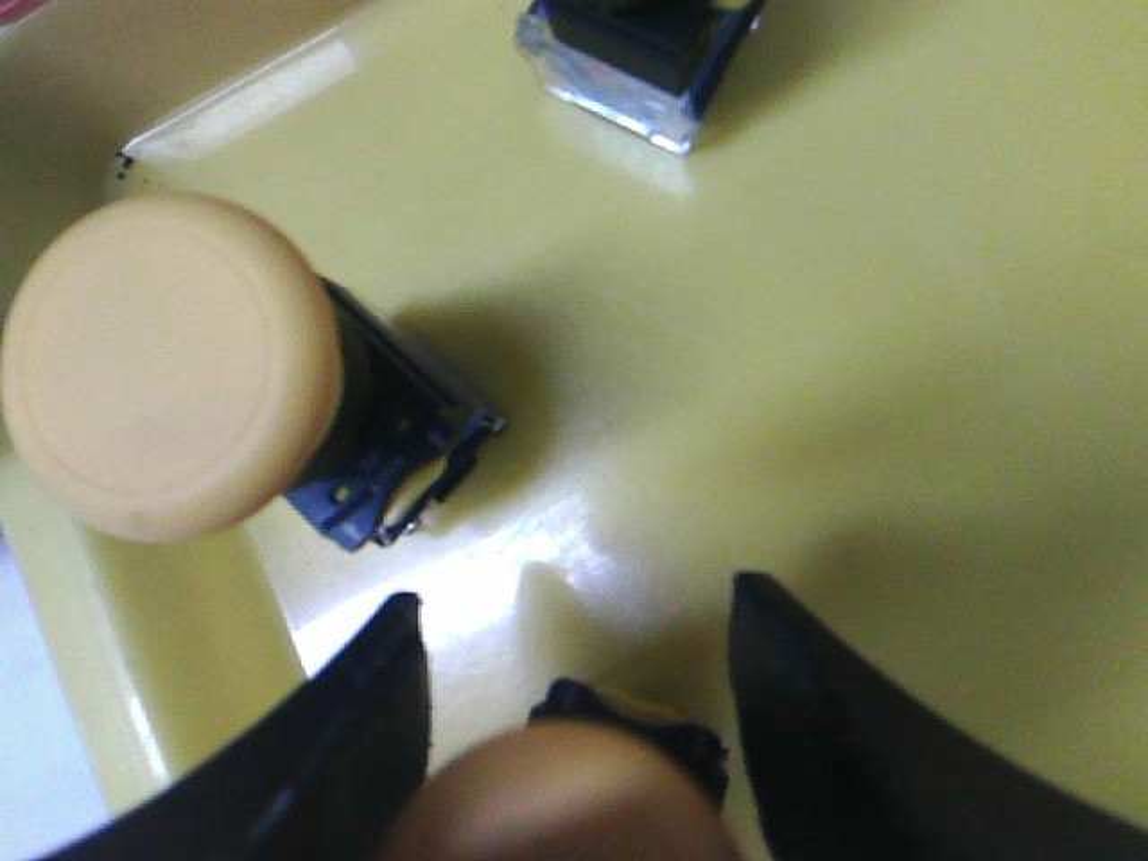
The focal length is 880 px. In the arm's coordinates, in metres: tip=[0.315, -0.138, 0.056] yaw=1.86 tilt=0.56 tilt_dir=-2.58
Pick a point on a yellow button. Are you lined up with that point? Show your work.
Yellow button: pixel (173, 368)
Going straight down, the gripper lands at: (631, 628)
Gap right in the image ≈ -0.038 m
Gap up in the image ≈ 0.033 m
Image right, in the arm's axes = (cos(yaw), sin(yaw)) = (cos(1.86), sin(1.86)) = (-0.285, 0.958)
Image up, in the arm's axes = (-sin(yaw), cos(yaw)) = (-0.958, -0.285)
Move = gap right × image right + gap up × image up = -0.038 × (-0.285, 0.958) + 0.033 × (-0.958, -0.285) = (-0.021, -0.046) m
New position = tip + move = (0.315, -0.138) + (-0.021, -0.046) = (0.294, -0.184) m
Length of the move = √((-0.021)² + (-0.046)²) = 0.051 m
Lined up (within 0.02 m)? 0.051 ≥ 0.02, so no
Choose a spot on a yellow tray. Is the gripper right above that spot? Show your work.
Yellow tray: pixel (827, 350)
Going straight down, the gripper lands at: (631, 628)
Gap right in the image ≈ 0.038 m
Gap up in the image ≈ 0.049 m
Image right, in the arm's axes = (cos(yaw), sin(yaw)) = (cos(1.86), sin(1.86)) = (-0.285, 0.958)
Image up, in the arm's axes = (-sin(yaw), cos(yaw)) = (-0.958, -0.285)
Move = gap right × image right + gap up × image up = 0.038 × (-0.285, 0.958) + 0.049 × (-0.958, -0.285) = (-0.058, 0.022) m
New position = tip + move = (0.315, -0.138) + (-0.058, 0.022) = (0.257, -0.116) m
Length of the move = √((-0.058)² + 0.022²) = 0.062 m
Lined up (within 0.02 m)? 0.062 ≥ 0.02, so no
